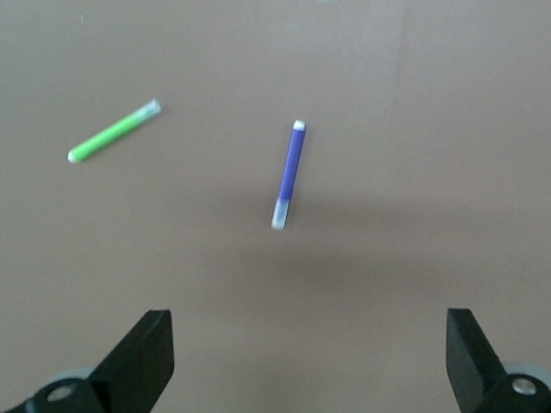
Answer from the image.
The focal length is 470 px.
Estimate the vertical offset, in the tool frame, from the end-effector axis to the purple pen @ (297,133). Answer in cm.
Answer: 4 cm up
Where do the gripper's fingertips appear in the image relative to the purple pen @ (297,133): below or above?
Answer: below
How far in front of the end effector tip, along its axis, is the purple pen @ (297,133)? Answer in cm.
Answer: 40 cm
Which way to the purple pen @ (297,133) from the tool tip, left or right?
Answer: left
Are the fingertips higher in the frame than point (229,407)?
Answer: yes
